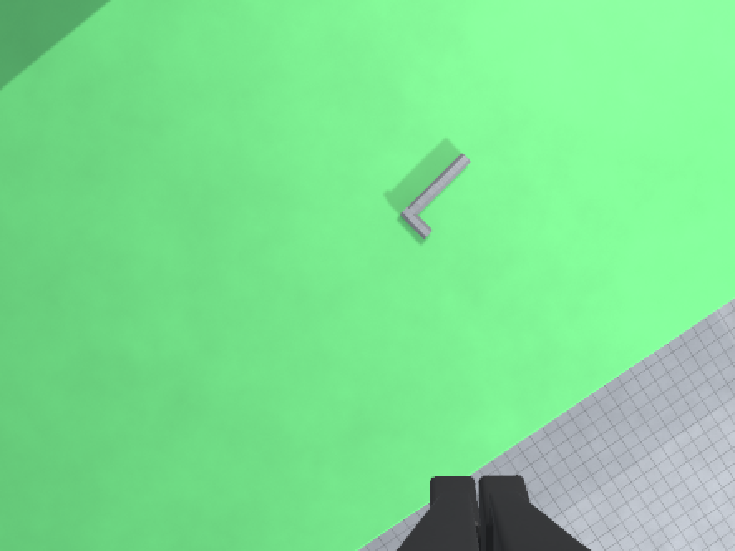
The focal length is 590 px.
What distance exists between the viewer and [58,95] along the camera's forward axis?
43.1 cm

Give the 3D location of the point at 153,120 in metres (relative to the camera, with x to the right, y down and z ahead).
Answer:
(-0.147, -0.107, 0.430)

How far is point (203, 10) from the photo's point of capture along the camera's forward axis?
1.396 ft

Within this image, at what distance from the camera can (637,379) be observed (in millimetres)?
1118

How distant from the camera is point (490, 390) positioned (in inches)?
17.19

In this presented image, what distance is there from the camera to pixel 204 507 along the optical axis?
44.5 centimetres

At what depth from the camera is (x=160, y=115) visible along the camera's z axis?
43.0 cm

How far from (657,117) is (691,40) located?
59 mm

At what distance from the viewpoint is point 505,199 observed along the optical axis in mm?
429

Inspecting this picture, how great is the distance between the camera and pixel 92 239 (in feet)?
1.429

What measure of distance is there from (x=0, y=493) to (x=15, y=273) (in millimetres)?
161

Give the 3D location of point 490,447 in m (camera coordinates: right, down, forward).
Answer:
(0.094, 0.130, 0.439)

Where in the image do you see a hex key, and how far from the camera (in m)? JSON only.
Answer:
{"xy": [430, 195], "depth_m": 0.422}
